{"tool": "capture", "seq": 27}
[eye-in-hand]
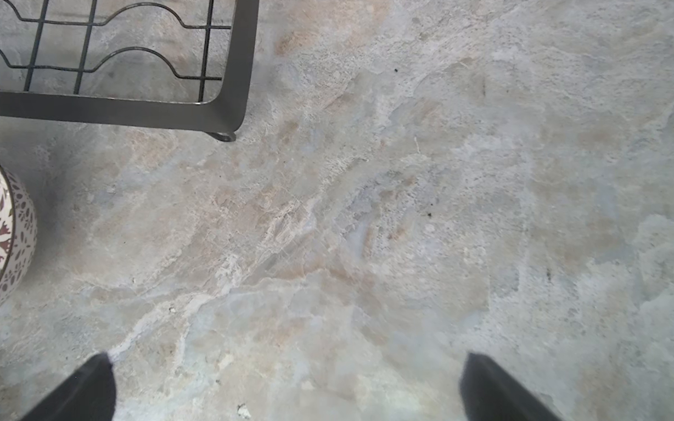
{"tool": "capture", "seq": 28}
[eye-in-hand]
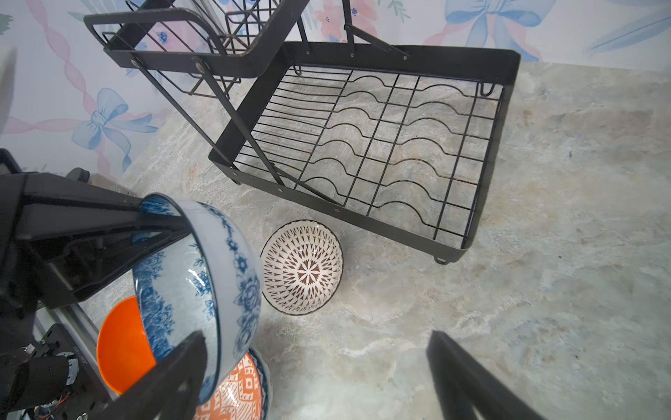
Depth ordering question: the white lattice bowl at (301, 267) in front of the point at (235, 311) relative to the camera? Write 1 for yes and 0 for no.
0

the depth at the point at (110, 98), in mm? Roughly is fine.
564 mm

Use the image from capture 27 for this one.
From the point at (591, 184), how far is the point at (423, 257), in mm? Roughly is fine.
117 mm

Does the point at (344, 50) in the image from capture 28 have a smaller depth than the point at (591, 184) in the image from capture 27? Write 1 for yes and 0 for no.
0

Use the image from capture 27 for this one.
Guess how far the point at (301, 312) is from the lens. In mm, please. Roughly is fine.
247 mm

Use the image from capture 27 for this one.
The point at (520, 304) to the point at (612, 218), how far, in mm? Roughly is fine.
79 mm

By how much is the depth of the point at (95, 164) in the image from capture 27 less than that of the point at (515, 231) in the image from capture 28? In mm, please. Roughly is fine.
49 mm

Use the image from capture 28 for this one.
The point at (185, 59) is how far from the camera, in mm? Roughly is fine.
187 mm

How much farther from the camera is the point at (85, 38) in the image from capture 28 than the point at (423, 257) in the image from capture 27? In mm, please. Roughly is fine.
244 mm

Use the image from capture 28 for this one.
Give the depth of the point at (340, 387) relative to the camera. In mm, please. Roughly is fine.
286 mm

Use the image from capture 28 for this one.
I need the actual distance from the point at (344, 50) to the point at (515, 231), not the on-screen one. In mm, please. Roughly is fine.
380 mm

